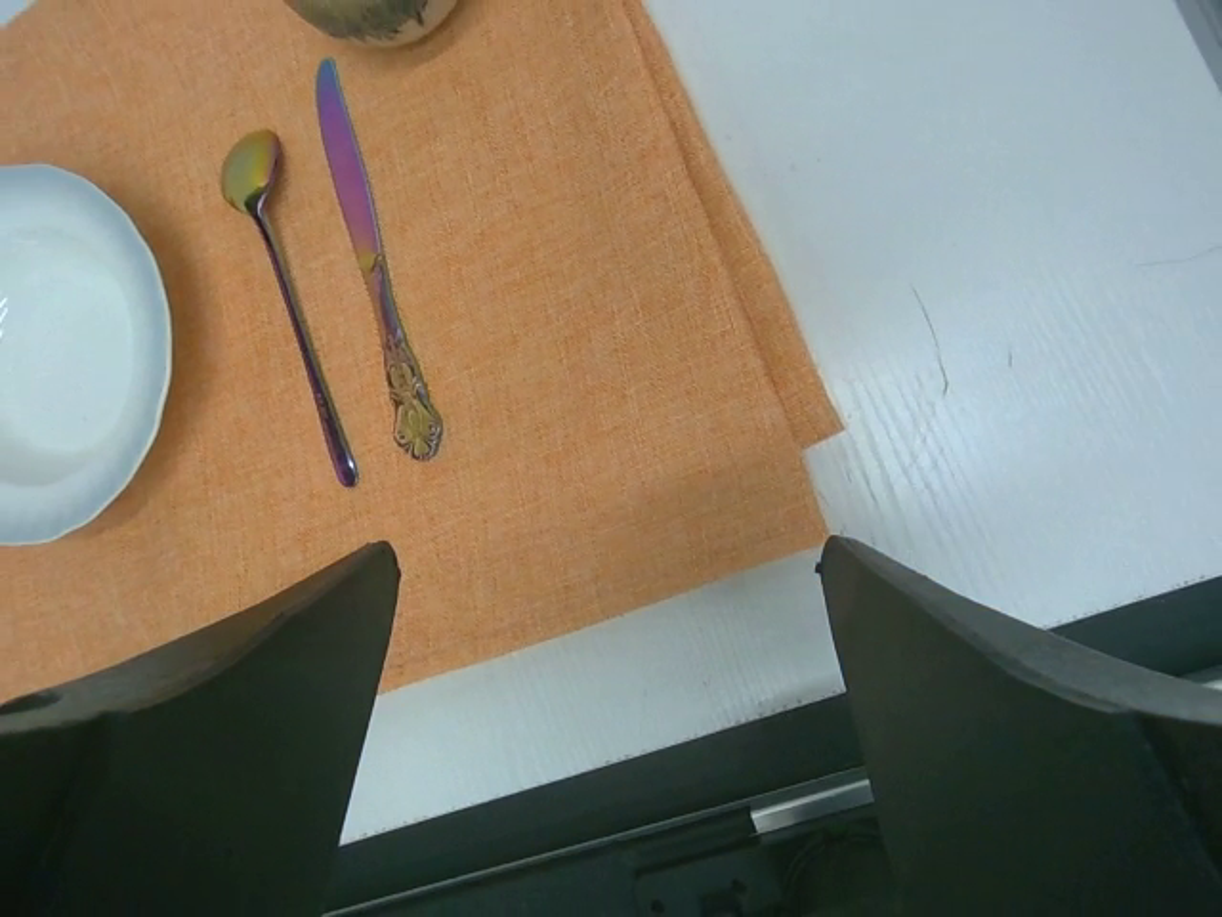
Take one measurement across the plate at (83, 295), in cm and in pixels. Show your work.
Actual size ≈ 18.0 cm
Opposite edges: (85, 180), (85, 522)
Apparent size = 522 - 180 = 342 px
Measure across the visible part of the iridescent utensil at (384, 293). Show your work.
Actual size ≈ 22.4 cm
Opposite edges: (328, 59), (424, 458)
Apparent size = √((424 - 328)² + (458 - 59)²) = 410 px
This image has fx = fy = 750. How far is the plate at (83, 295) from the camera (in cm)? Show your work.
Depth = focal length · actual size / apparent size = 750 · 18.0 / 342 = 39.5 cm
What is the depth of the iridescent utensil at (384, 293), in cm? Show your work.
Depth = focal length · actual size / apparent size = 750 · 22.4 / 410 = 41.0 cm
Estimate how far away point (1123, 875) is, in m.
0.066
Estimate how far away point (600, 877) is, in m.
0.353
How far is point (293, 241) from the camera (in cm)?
40.1
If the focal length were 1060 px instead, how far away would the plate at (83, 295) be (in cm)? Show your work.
Depth = focal length · actual size / apparent size = 1060 · 18.0 / 342 = 55.8 cm
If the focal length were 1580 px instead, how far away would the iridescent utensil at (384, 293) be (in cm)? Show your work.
Depth = focal length · actual size / apparent size = 1580 · 22.4 / 410 = 86.3 cm
